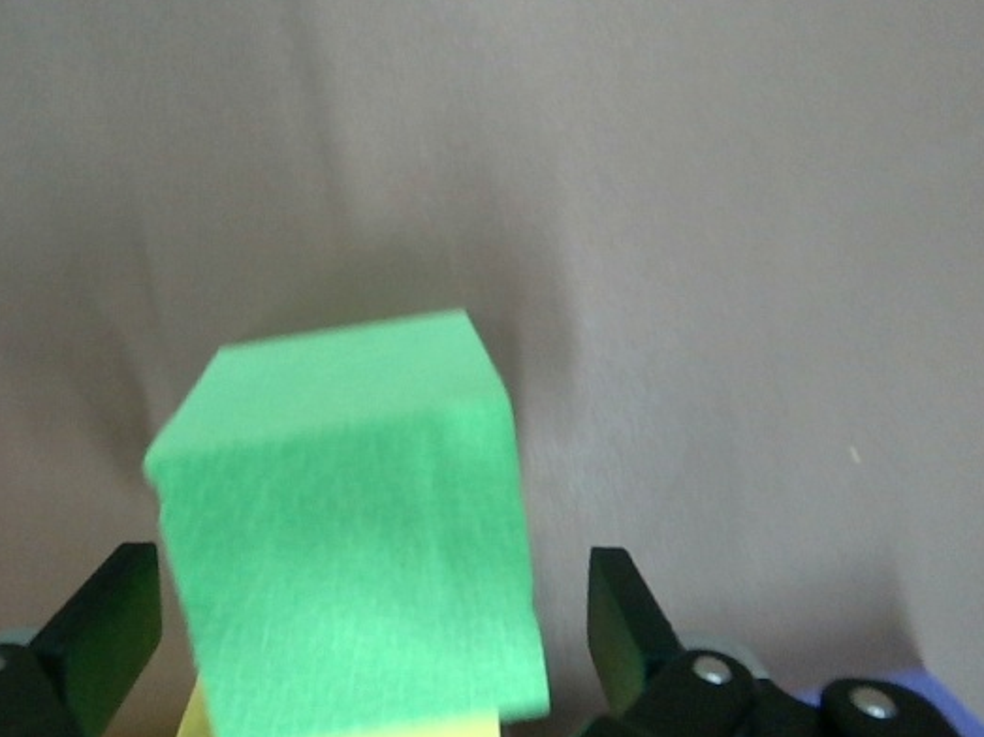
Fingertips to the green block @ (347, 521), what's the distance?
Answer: 5.6 centimeters in a straight line.
